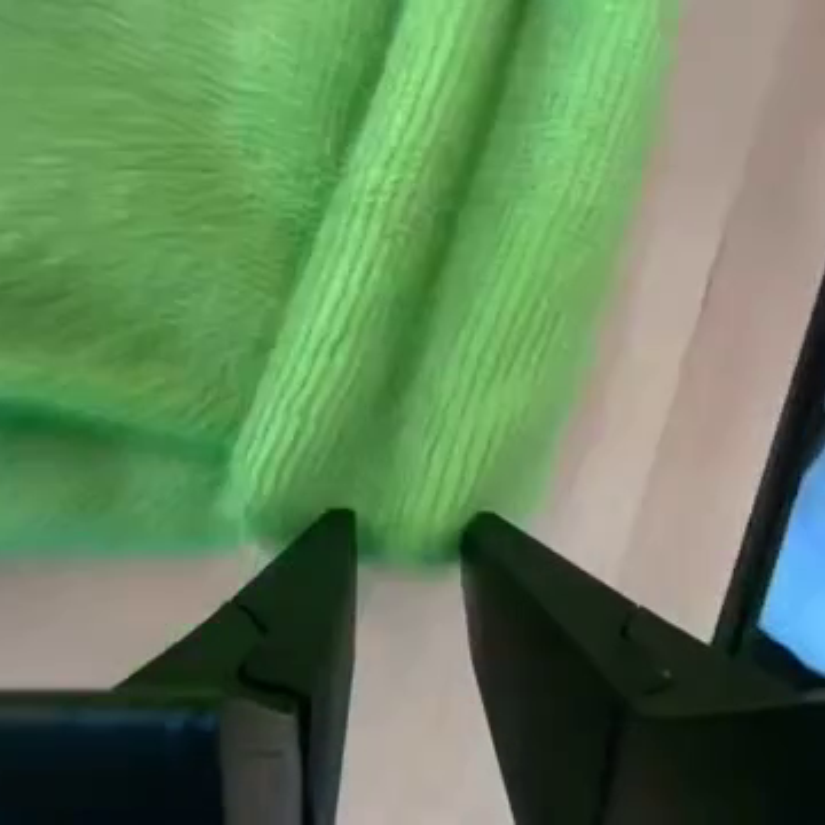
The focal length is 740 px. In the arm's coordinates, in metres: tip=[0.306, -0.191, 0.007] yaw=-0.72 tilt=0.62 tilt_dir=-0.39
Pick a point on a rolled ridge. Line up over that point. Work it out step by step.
Rolled ridge: at (356, 276)
Where the gripper would land: (384, 532)
Gap right in the picture ≈ -0.003 m
Gap up in the picture ≈ 0.040 m
Picture right, in the arm's axes = (cos(yaw), sin(yaw)) = (cos(-0.72), sin(-0.72)) = (0.752, -0.659)
Picture up, in the arm's axes = (-sin(yaw), cos(yaw)) = (0.659, 0.752)
Move = gap right × picture right + gap up × picture up = -0.003 × (0.752, -0.659) + 0.040 × (0.659, 0.752) = (0.024, 0.032) m
Target = tip + move = (0.306, -0.191) + (0.024, 0.032) = (0.330, -0.159) m
Length of the move = √(0.024² + 0.032²) = 0.040 m
Lined up before moving (within 0.02 m)? 0.040 ≥ 0.02, so no
